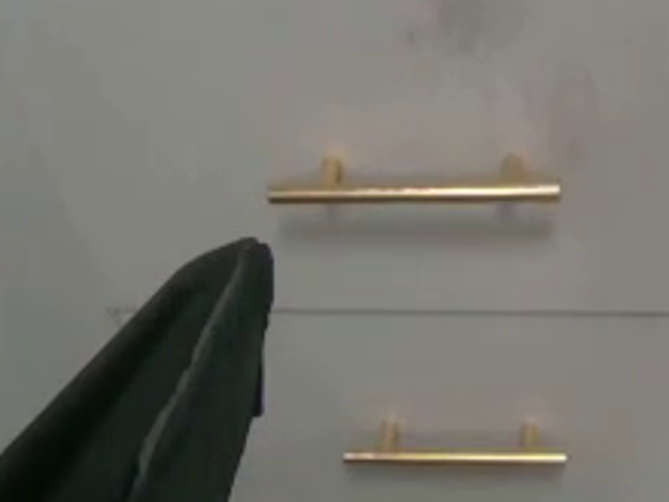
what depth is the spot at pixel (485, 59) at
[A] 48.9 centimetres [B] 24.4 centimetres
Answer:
[A]
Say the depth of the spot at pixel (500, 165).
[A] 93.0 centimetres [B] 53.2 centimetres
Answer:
[B]
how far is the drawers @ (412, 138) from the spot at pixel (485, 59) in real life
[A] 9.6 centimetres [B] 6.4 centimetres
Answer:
[B]
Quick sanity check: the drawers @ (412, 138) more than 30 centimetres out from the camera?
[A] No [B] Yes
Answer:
[B]
